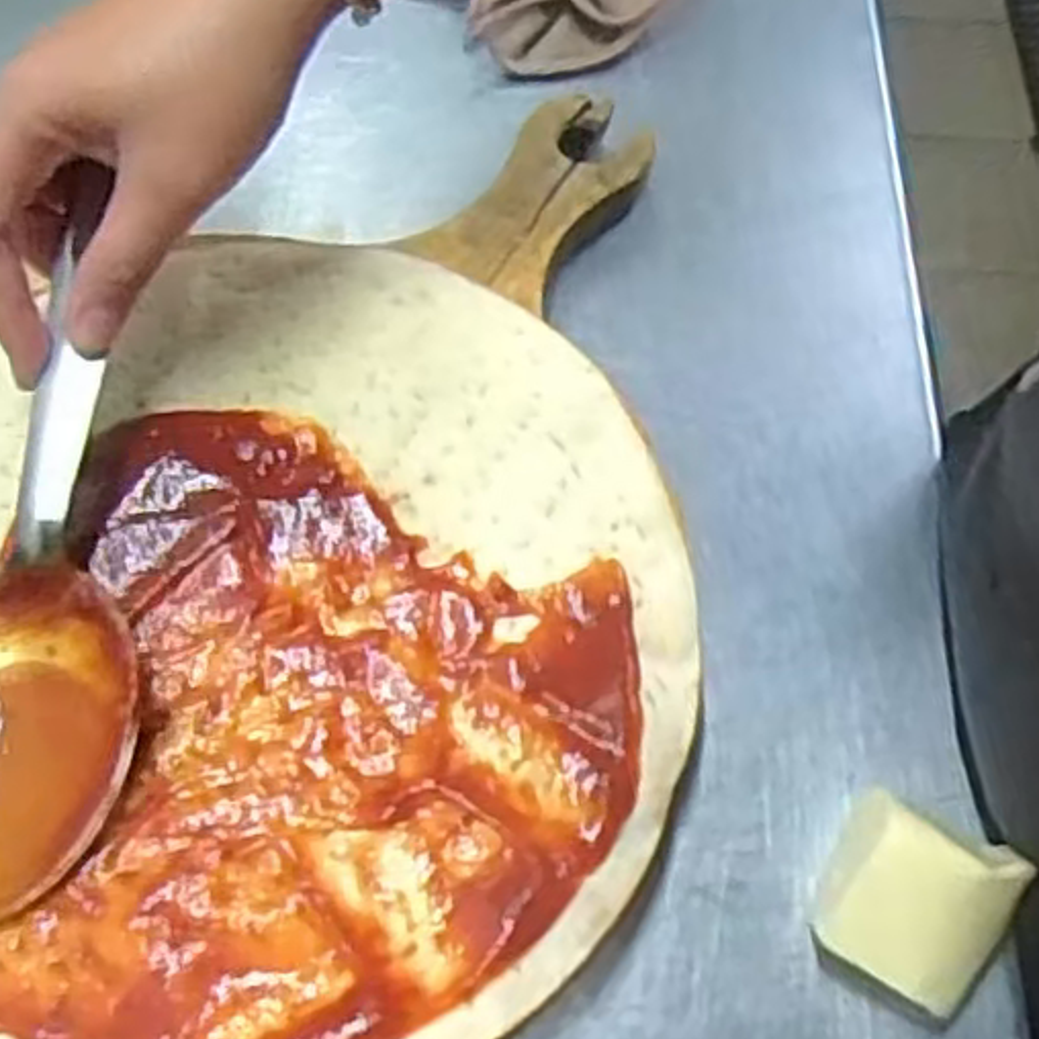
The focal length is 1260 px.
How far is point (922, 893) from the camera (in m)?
0.302
